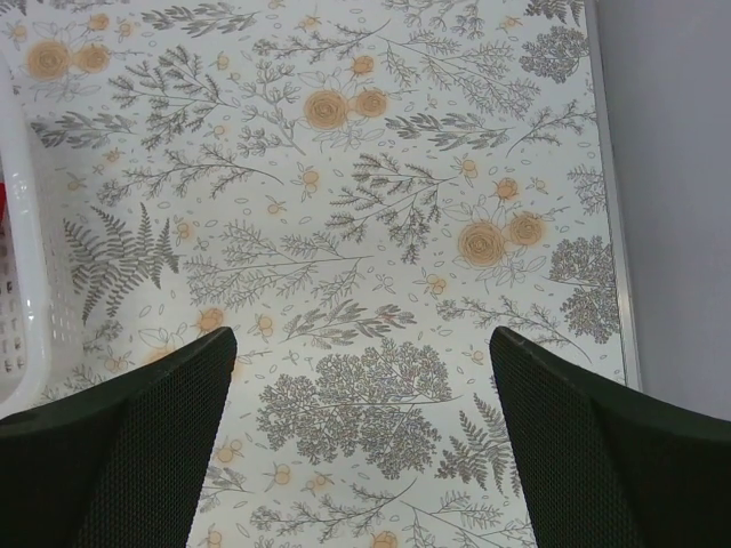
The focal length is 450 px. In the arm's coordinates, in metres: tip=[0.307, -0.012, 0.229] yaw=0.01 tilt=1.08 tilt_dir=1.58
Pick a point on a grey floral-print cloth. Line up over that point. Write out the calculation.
Grey floral-print cloth: at (377, 228)
Going straight down, the gripper lands at: (365, 359)
Offset right in the image ~ 0.010 m
Offset up in the image ~ 0.109 m
Image right, in the arm's axes = (cos(yaw), sin(yaw)) = (cos(0.01), sin(0.01)) = (1.000, 0.010)
Image up, in the arm's axes = (-sin(yaw), cos(yaw)) = (-0.010, 1.000)
Move = offset right * image right + offset up * image up = 0.010 * (1.000, 0.010) + 0.109 * (-0.010, 1.000) = (0.009, 0.109) m
Target = tip + move = (0.307, -0.012) + (0.009, 0.109) = (0.316, 0.097) m
Length of the move = sqrt(0.009**2 + 0.109**2) = 0.109 m
Lined up before moving (within 0.02 m)? 0.109 >= 0.02, so no
